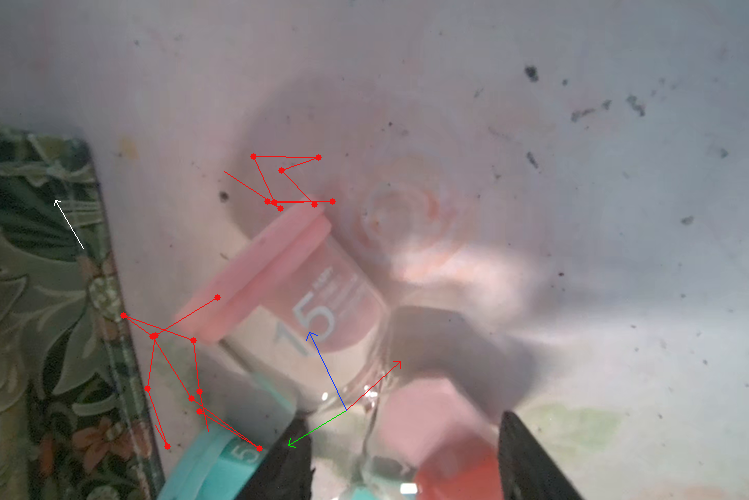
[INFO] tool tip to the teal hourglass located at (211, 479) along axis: 0.4 in
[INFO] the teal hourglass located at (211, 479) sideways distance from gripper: Left by 2.6 in
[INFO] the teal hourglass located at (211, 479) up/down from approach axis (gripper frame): Down by 1.7 in
